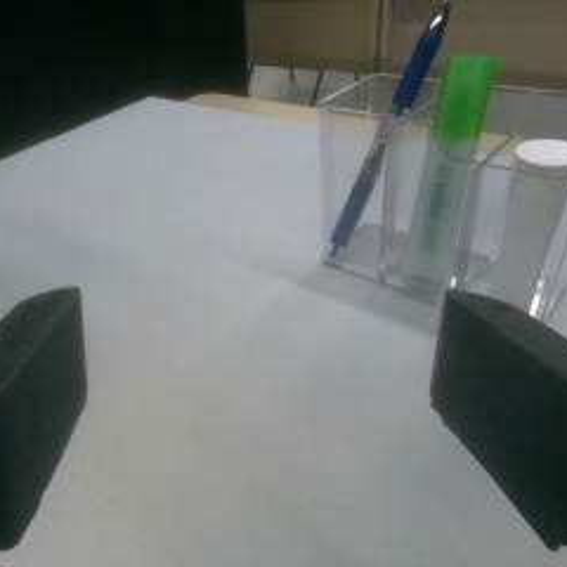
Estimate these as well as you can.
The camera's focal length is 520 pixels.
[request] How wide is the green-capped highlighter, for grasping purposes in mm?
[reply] 20 mm
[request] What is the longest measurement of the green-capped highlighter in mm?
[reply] 122 mm
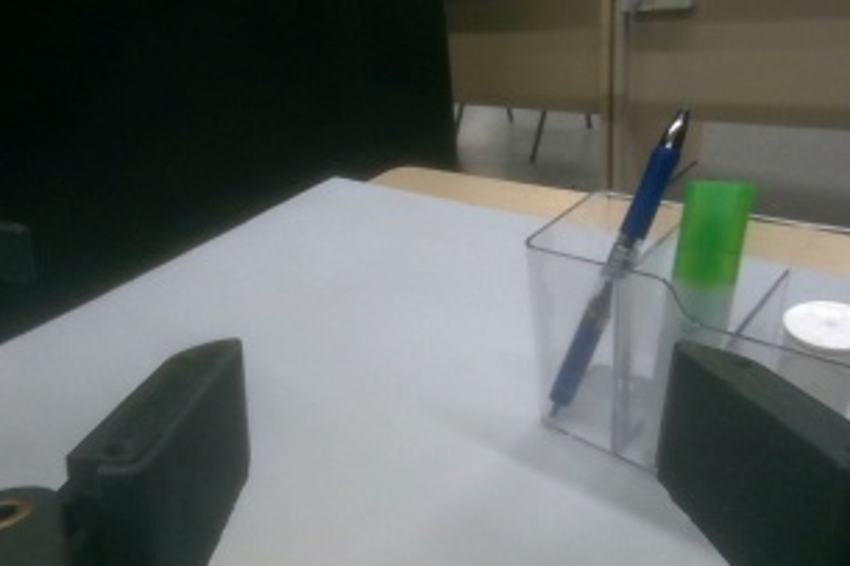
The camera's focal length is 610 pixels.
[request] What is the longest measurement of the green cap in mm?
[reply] 40 mm
